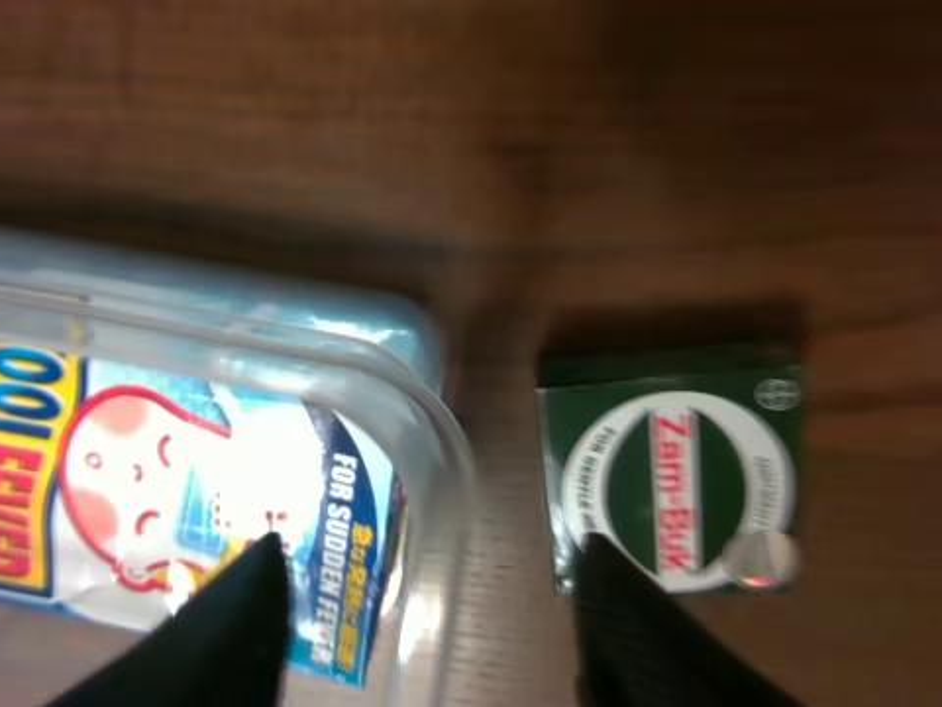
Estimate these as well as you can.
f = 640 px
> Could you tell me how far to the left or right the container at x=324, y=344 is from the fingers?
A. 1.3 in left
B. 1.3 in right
A
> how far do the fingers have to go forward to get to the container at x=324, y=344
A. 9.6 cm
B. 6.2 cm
A
